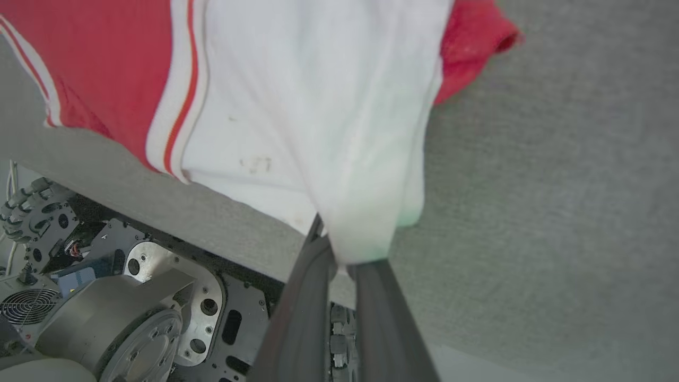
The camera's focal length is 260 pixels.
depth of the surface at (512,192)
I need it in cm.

Roughly 11.1cm.

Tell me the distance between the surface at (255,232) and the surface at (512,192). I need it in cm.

Close to 13.3cm.

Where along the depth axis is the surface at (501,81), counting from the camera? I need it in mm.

That's 102mm.

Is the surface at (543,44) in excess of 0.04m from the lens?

yep

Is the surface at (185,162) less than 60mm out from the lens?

nope

